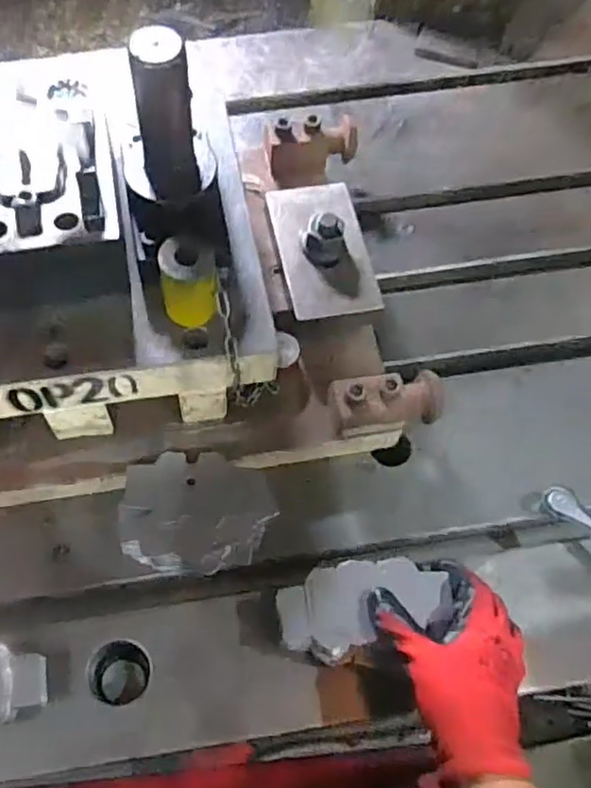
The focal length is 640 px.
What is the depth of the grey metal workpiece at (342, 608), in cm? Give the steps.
Opposite edges: (283, 646), (446, 573)
Physical size ~ 14.1 cm
Size in pixels = sqrt((446 - 283)**2 + (646 - 573)**2) = 179 px
Distance = focal length * physical size / size in pixels = 640 * 14.1 / 179 = 50.4 cm
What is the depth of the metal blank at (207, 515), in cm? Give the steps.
Opposite edges: (117, 514), (278, 514)
Physical size ~ 13.0 cm
Size in pixels = 278 - 117 = 161 px
Distance = focal length * physical size / size in pixels = 640 * 13.0 / 161 = 51.7 cm
